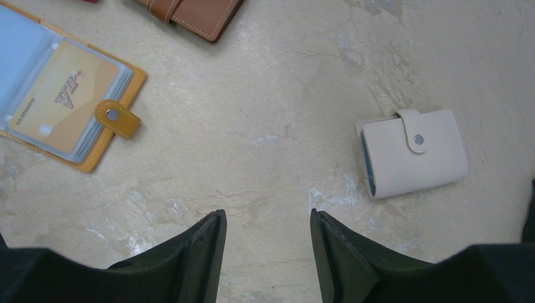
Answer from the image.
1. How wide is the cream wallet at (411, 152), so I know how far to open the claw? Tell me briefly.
About 10.3 cm across.
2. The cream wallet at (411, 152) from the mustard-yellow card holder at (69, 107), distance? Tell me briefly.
Around 31.0 cm, point to point.
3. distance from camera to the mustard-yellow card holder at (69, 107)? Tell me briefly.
Close to 22.9 cm.
